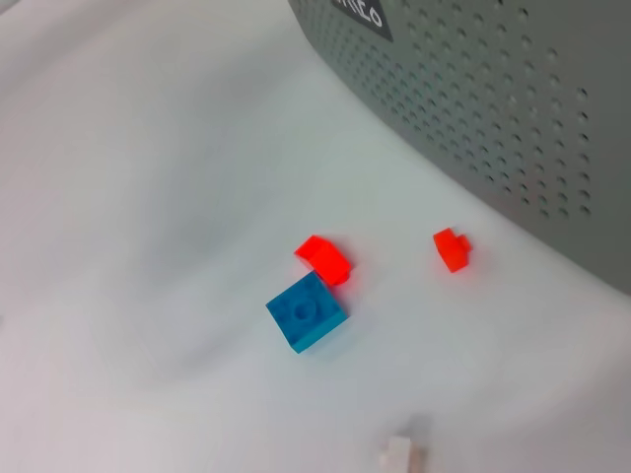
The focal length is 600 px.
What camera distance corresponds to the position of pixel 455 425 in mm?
263

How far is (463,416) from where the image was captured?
0.264m

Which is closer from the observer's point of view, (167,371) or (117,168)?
(167,371)

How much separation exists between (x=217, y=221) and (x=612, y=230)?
0.774 feet

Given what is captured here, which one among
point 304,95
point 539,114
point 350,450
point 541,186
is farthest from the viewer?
point 304,95

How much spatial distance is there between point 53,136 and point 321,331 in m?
0.323

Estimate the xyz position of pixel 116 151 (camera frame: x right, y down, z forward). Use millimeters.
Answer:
(-156, -67, 457)

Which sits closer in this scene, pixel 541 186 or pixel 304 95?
pixel 541 186

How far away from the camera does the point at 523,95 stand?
0.205m

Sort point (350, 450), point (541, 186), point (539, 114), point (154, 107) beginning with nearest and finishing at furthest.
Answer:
1. point (539, 114)
2. point (541, 186)
3. point (350, 450)
4. point (154, 107)

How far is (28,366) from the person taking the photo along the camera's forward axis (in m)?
0.375

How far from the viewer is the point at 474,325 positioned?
28.3 centimetres

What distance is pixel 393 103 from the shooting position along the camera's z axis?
1.025 ft

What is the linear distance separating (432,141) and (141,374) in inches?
8.09

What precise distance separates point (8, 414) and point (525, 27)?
13.81 inches

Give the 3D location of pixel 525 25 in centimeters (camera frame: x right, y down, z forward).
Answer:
(6.0, -6.4, 17.9)

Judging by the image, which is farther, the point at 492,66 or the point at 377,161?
the point at 377,161

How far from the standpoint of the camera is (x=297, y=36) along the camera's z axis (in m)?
0.448

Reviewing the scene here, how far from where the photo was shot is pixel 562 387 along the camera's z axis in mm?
255

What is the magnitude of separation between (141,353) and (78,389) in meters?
0.043

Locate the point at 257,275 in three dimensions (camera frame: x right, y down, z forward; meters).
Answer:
(-0.037, 0.021, 0.345)

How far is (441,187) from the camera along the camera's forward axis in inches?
12.98

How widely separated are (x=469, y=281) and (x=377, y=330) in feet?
0.170
